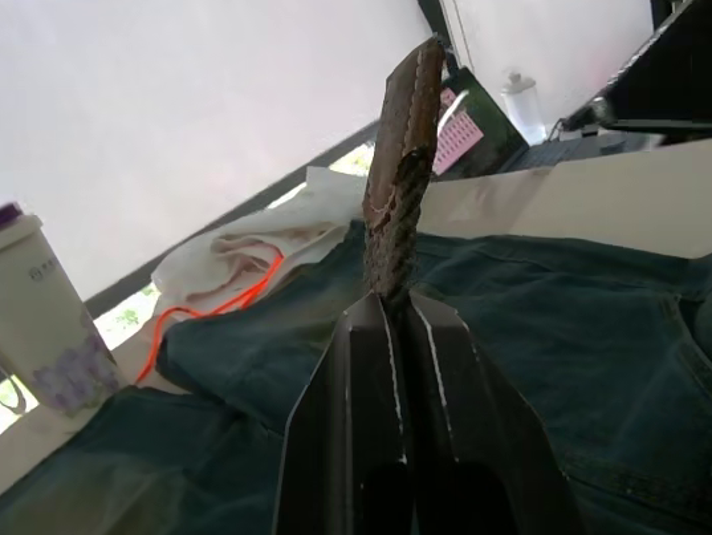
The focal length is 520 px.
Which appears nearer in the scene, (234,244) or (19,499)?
(19,499)

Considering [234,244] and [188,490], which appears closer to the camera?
[188,490]

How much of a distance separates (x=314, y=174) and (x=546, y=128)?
770mm

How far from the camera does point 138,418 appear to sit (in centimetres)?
37.6

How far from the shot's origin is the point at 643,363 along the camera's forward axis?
256mm

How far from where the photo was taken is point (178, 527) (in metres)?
0.262

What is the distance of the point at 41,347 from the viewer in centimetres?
39.6

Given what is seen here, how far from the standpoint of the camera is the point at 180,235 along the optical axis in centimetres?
82.7

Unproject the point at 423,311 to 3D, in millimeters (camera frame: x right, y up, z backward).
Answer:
(10, -7, -82)

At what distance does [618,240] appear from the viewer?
0.389m

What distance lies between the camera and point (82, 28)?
74.8cm

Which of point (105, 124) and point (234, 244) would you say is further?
point (105, 124)

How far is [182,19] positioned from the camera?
0.860m

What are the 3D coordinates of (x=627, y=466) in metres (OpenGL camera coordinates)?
(0.107, -0.078, -0.203)

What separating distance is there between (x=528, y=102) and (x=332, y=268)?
903mm

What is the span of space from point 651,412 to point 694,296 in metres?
0.098

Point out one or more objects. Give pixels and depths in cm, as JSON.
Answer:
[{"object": "braided belt", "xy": [403, 159], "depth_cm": 9.2}]

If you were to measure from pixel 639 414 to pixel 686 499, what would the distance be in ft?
0.144
